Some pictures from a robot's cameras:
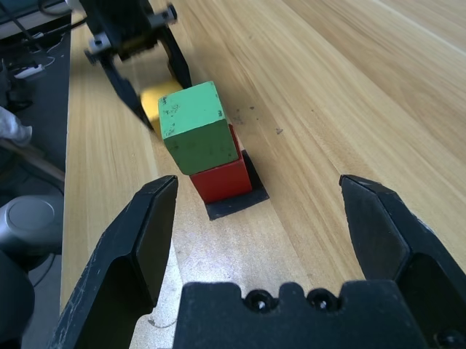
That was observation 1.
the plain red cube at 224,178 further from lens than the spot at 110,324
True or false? True.
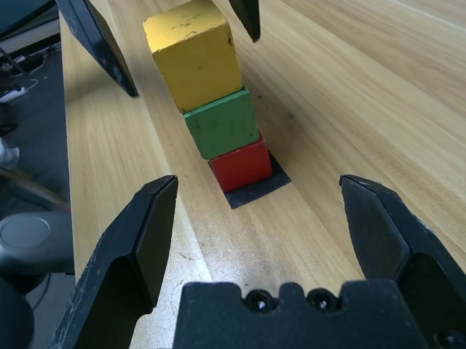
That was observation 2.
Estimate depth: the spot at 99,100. 33 centimetres.
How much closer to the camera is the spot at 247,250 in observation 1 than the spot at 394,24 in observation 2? 10 centimetres.
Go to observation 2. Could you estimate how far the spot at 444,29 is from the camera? 28 centimetres.
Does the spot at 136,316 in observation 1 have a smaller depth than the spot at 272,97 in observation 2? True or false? True.
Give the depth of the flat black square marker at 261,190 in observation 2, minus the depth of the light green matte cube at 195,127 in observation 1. 4 centimetres.
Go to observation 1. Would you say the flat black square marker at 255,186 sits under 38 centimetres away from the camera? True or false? True.
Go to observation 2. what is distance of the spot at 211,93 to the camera 16 centimetres.
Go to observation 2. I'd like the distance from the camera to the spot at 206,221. 21 centimetres.
